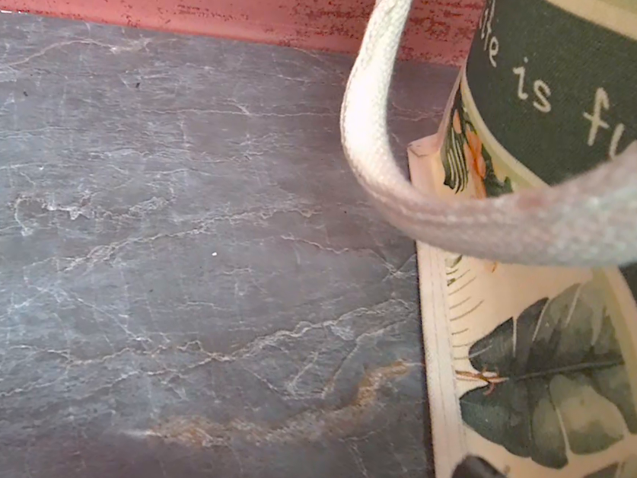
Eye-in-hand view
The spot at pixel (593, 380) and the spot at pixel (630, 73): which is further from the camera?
the spot at pixel (593, 380)
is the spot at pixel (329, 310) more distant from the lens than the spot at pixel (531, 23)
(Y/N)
Y
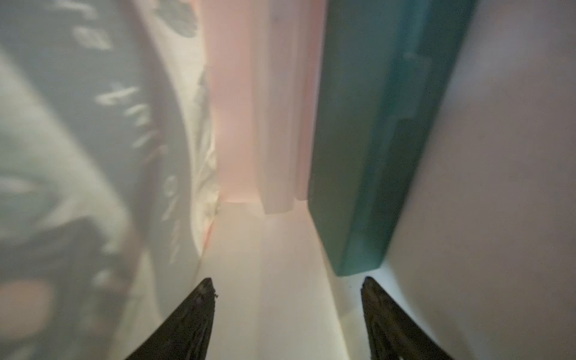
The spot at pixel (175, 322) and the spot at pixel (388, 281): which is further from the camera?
the spot at pixel (388, 281)
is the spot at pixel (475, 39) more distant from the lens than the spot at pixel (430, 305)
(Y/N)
N
